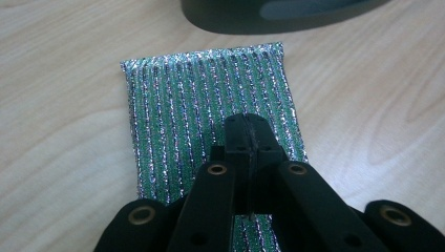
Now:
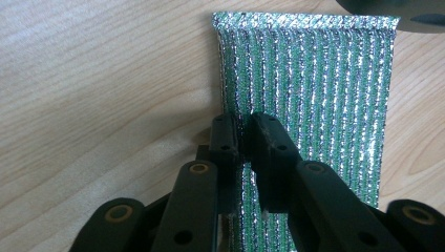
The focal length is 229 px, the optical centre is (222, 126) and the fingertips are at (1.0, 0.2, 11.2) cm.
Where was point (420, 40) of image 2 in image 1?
[305, 35]
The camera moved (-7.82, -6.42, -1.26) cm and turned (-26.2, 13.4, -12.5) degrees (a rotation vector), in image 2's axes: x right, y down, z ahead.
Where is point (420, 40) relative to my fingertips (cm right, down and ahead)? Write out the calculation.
Same point in image 1: (305, 35)
Lens distortion: small
Corrected for the turn = (305, 35) rotated by (26.2, -13.4, 12.5) degrees = (300, -87)
Parallax in y = -87 - 40 = -127 px
Pixels from centre = -87 - 126 = -213 px
Depth = (focal length × move down - pixels from centre × move ahead) / parallax = (229 × (-6.42) - (-213) × (-1.26)) / (-127) = (-1470.18 - 268.38) / (-127) = -1738.56 / (-127) = 13.7 cm
Right of the camera ≈ 12.0 cm
Down from the camera ≈ -5.2 cm
From the fingertips = (right, down, depth) - fingertips = (12.0, -5.2, 13.7) - (1.0, 0.2, 11.2) = (11.0, -5.4, 2.5) cm
If I closed now, would that point be between the fingertips? no
